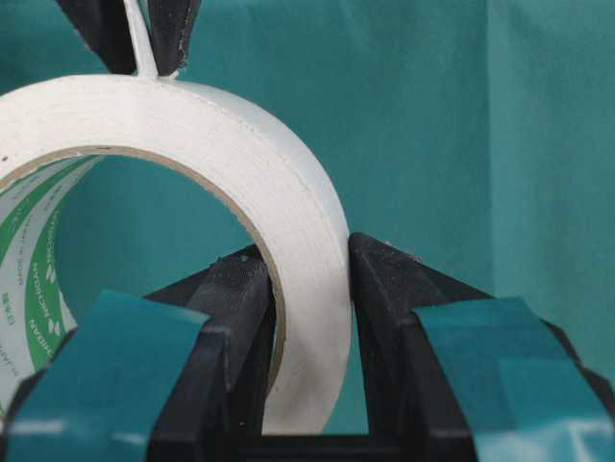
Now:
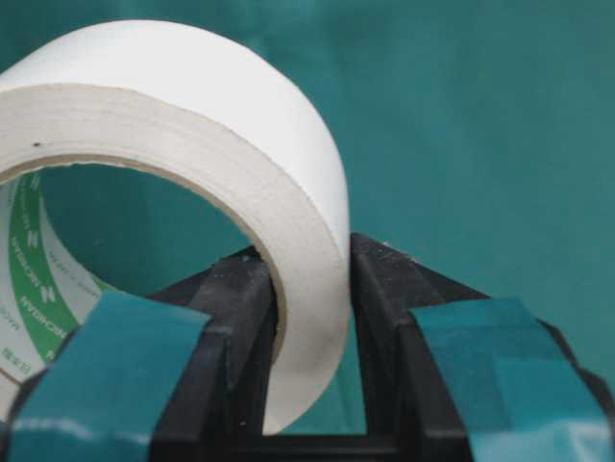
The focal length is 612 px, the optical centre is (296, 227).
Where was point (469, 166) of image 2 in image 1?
[211, 247]
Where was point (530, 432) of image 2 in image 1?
on the gripper
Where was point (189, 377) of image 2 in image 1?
on the gripper
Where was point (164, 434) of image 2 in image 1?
on the gripper
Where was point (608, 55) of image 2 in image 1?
[366, 148]
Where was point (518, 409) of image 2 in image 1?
on the gripper
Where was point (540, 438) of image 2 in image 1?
on the gripper
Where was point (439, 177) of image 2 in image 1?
[179, 255]
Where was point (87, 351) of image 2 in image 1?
on the gripper
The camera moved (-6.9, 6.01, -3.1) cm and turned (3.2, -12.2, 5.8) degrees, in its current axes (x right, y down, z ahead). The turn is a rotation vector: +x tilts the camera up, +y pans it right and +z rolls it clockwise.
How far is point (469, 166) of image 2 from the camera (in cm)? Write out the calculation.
In image 1: (211, 247)
Lens distortion: small
Without the rotation = (211, 247) rotated by (-3.2, 12.2, -5.8) degrees = (346, 283)
Disparity in x = 346 − 469 = -123 px
Pixels from centre = 346 − 296 = 50 px
Depth = (focal length × move right − pixels from centre × move ahead) ÷ disparity = (612 × (-6.9) − 50 × (-3.1)) ÷ (-123) = (-4222.8 − (-155)) ÷ (-123) = -4067.8 ÷ (-123) = 33.1 cm
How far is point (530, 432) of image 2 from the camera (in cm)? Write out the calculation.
In image 1: it moves with the camera, so can't triangulate
Depth by eye ≈ 6.8 cm
